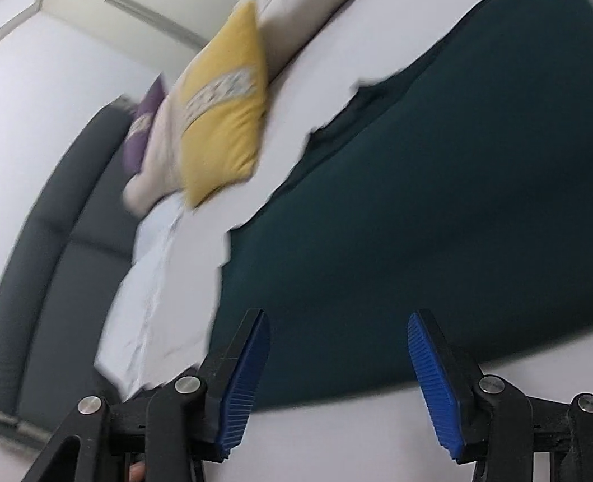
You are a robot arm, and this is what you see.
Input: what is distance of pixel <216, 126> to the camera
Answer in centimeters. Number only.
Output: 67.6
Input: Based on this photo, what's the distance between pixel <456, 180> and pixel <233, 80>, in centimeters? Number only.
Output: 60.0
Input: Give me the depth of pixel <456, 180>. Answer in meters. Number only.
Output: 0.187
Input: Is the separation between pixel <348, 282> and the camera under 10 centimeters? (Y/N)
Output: N
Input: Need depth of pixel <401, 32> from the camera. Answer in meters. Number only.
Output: 0.357
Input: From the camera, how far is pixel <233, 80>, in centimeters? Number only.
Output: 65.9
